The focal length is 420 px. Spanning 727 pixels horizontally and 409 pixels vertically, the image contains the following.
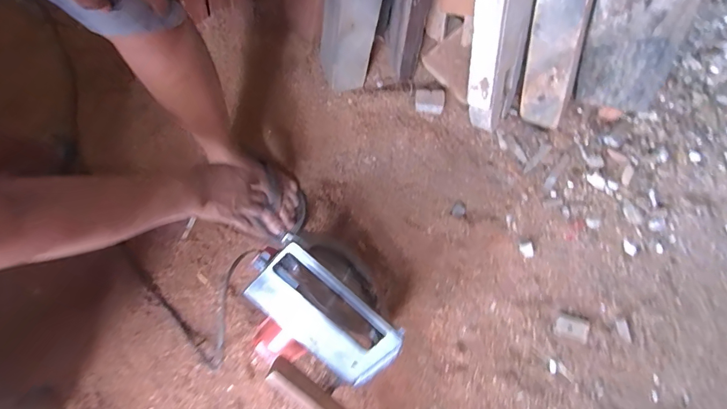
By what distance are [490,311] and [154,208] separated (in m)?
0.606

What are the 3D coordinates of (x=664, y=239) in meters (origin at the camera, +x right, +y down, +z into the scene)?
(0.588, 0.069, 0.825)

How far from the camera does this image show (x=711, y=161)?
2.790 ft

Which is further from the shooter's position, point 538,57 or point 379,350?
point 538,57

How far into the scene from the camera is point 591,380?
76.1 cm

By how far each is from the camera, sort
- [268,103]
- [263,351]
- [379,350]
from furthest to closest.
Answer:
1. [268,103]
2. [263,351]
3. [379,350]

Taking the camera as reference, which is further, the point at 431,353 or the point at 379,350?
the point at 431,353

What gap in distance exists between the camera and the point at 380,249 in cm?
83.8

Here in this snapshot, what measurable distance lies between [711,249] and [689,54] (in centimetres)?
43.0

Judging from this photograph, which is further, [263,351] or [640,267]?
[640,267]

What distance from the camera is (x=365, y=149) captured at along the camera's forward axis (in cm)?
90.3

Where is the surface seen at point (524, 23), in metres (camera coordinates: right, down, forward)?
(0.295, -0.331, 0.772)

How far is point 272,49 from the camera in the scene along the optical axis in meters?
1.031

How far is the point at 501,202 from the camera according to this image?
853 millimetres

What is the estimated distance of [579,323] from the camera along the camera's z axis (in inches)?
30.58

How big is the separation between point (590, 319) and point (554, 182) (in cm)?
27.3

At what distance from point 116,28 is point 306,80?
502mm

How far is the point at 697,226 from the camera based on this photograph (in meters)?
0.828

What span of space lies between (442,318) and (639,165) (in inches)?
20.18

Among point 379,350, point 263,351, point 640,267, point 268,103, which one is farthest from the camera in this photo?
point 268,103

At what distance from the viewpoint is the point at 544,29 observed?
0.732 m

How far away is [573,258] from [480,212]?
19.9cm

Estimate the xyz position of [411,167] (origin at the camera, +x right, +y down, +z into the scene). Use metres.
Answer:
(0.101, -0.078, 0.884)
